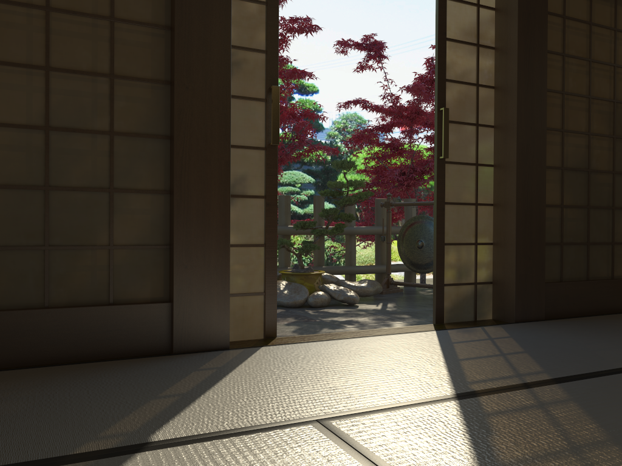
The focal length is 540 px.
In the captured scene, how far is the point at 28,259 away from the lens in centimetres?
223

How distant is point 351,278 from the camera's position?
596 centimetres

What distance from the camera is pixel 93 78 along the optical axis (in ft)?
7.64

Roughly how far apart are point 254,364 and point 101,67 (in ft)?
4.73

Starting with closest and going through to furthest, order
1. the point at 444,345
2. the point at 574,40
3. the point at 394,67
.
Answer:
the point at 444,345 < the point at 574,40 < the point at 394,67

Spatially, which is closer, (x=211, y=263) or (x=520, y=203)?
(x=211, y=263)

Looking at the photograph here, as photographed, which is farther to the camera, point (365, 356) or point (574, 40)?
point (574, 40)

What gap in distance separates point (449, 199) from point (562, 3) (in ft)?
5.11

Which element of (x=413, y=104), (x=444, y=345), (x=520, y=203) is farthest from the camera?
(x=413, y=104)

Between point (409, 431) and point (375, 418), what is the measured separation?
0.13 m

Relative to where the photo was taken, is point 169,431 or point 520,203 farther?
point 520,203

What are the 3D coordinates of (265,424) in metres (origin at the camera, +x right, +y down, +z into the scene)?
(-0.13, 0.54, 1.53)

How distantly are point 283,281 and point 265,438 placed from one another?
3.36m

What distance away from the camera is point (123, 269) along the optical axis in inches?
94.1

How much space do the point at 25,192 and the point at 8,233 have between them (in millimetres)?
179

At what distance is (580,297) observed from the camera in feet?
11.7

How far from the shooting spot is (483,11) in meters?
3.40

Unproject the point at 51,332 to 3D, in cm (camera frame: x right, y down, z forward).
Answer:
(-107, 41, 223)

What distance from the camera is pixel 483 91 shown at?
3408 mm

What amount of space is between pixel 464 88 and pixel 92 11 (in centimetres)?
216

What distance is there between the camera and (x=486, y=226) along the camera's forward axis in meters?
3.43

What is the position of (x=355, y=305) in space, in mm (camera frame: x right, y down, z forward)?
(390, 635, 4711)

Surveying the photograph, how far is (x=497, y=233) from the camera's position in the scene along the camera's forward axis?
11.1 ft
